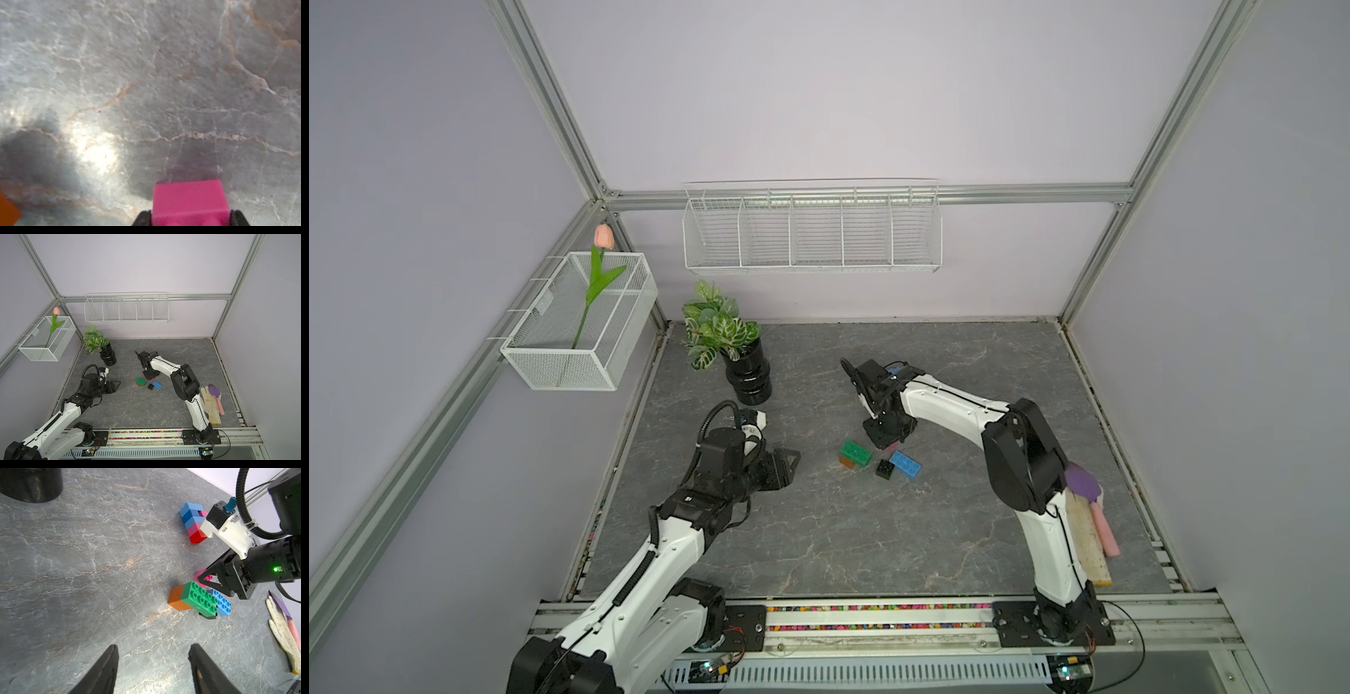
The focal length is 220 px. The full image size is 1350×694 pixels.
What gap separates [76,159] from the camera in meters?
0.103

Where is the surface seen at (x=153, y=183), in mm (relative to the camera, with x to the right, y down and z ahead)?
(2, 30, 105)

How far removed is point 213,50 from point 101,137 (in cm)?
5.8

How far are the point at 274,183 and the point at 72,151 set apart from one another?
0.316ft

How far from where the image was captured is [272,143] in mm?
94

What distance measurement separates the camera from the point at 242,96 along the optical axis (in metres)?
0.088

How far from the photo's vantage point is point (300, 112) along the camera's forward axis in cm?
8.8

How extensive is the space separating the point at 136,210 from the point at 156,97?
0.054 m

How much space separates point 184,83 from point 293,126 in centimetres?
5.4

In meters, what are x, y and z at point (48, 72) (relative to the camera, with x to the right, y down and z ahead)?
(-0.038, -0.015, 0.091)

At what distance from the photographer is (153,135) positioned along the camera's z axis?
97mm

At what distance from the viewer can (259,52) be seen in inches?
3.19

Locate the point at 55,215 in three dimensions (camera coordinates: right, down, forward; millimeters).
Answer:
(-43, 44, 114)

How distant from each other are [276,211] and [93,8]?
0.122 meters

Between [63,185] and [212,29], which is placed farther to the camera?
[63,185]

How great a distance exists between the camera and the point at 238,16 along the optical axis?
7.7cm

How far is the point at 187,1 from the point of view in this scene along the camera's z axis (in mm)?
77

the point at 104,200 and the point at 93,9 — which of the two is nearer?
the point at 93,9

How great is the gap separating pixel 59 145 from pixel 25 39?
0.041m

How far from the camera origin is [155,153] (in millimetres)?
100
